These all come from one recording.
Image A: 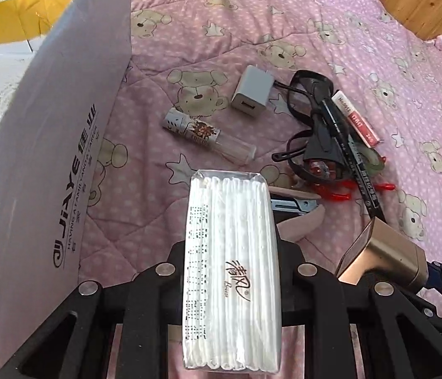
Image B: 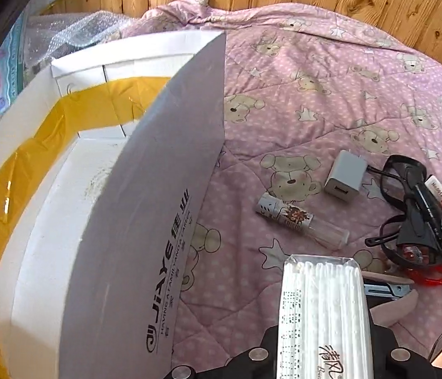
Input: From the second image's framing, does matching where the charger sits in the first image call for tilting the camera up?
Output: no
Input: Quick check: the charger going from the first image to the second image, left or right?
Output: right
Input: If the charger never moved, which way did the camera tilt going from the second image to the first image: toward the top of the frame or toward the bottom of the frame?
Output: toward the bottom of the frame
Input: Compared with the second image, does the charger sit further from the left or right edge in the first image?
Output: right
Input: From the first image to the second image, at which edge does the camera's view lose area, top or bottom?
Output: bottom
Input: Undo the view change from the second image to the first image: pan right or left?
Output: left
